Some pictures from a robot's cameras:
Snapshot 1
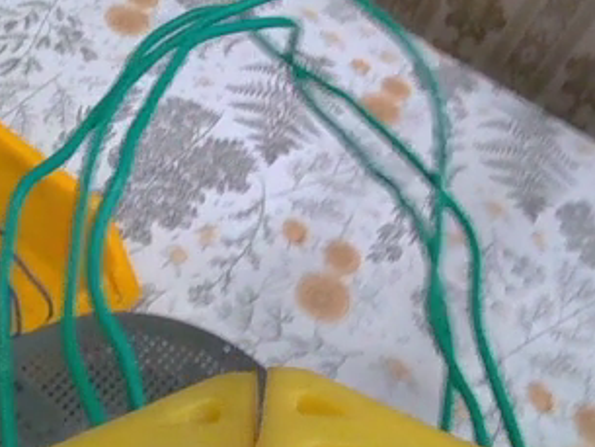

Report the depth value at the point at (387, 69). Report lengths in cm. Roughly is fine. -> 73
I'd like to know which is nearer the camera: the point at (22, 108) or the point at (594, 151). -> point at (22, 108)
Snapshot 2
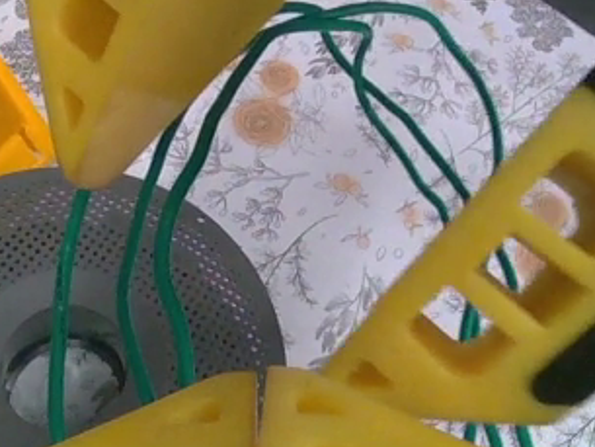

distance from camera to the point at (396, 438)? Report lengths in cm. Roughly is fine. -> 8
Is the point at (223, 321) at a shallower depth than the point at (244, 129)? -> Yes.
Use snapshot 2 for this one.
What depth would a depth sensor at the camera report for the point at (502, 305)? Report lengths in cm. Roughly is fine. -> 10
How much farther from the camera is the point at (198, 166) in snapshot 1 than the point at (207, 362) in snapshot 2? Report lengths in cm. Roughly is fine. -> 22
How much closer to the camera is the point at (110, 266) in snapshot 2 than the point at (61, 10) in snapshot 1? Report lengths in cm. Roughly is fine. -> 27
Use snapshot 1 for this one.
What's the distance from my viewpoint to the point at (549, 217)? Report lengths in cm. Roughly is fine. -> 67
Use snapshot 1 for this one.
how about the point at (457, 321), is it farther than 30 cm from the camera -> Yes.
